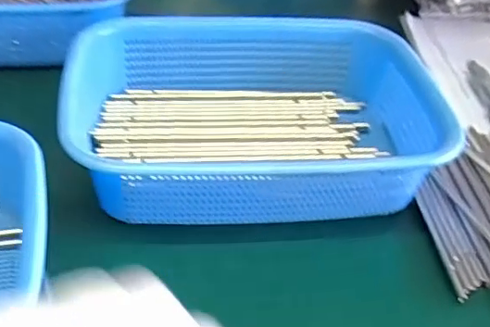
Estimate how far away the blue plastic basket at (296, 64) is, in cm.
45.3
